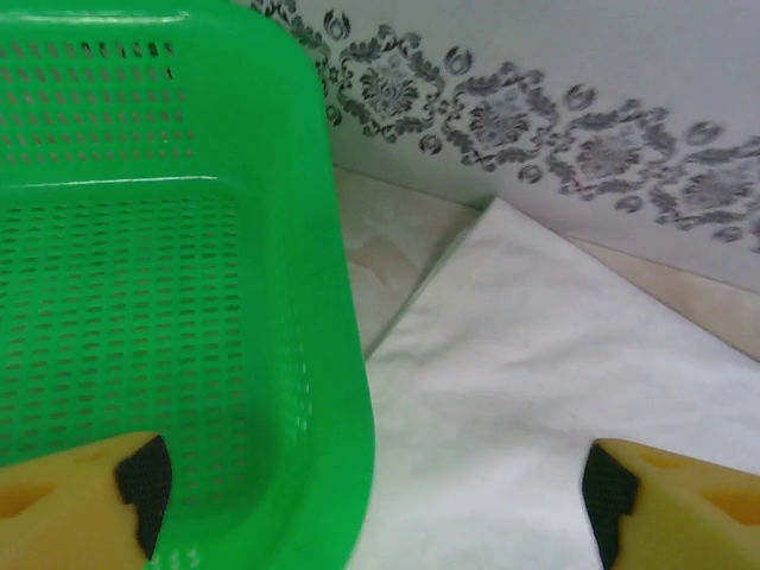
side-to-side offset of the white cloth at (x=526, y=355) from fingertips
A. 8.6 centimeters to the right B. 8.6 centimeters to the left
A. 8.6 centimeters to the right
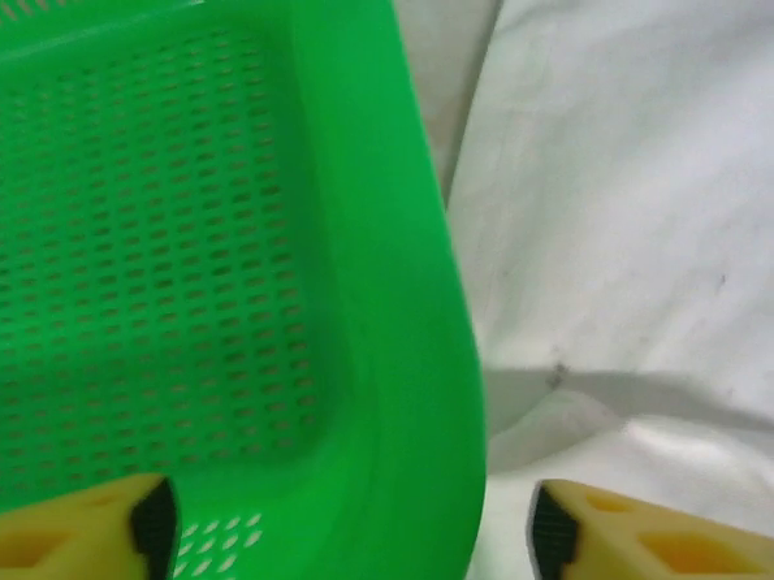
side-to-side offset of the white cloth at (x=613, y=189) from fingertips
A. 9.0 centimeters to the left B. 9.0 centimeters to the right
B. 9.0 centimeters to the right
